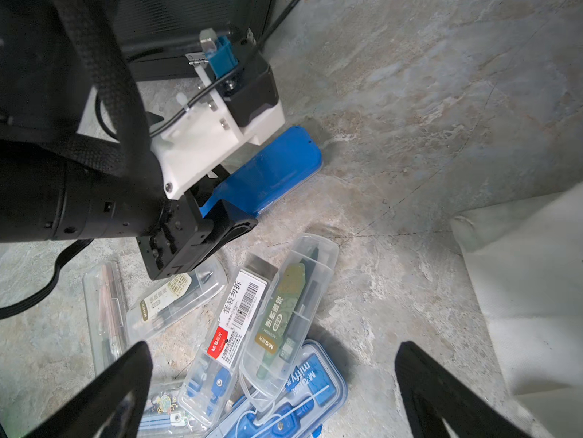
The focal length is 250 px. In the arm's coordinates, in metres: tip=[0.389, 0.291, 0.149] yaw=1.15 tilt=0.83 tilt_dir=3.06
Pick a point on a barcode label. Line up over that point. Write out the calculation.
Barcode label: pixel (242, 300)
Going straight down, the gripper lands at: (323, 323)
Offset right in the image ≈ -0.072 m
Offset up in the image ≈ 0.019 m
Image right, in the arm's axes = (cos(yaw), sin(yaw)) = (cos(1.15), sin(1.15)) = (0.408, 0.913)
Image up, in the arm's axes = (-sin(yaw), cos(yaw)) = (-0.913, 0.408)
Move = offset right × image right + offset up × image up = -0.072 × (0.408, 0.913) + 0.019 × (-0.913, 0.408) = (-0.047, -0.058) m
New position = tip + move = (0.389, 0.291) + (-0.047, -0.058) = (0.342, 0.233) m
Length of the move = √((-0.047)² + (-0.058)²) = 0.075 m
Already lined up (within 0.02 m)? 0.075 ≥ 0.02, so no
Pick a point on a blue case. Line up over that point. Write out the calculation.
Blue case: pixel (315, 393)
Going straight down, the gripper lands at: (323, 323)
Offset right in the image ≈ -0.007 m
Offset up in the image ≈ -0.046 m
Image right, in the arm's axes = (cos(yaw), sin(yaw)) = (cos(1.15), sin(1.15)) = (0.408, 0.913)
Image up, in the arm's axes = (-sin(yaw), cos(yaw)) = (-0.913, 0.408)
Move = offset right × image right + offset up × image up = -0.007 × (0.408, 0.913) + (-0.046) × (-0.913, 0.408) = (0.039, -0.025) m
New position = tip + move = (0.389, 0.291) + (0.039, -0.025) = (0.428, 0.266) m
Length of the move = √(0.039² + (-0.025)²) = 0.046 m
Already lined up (within 0.02 m)? 0.046 ≥ 0.02, so no
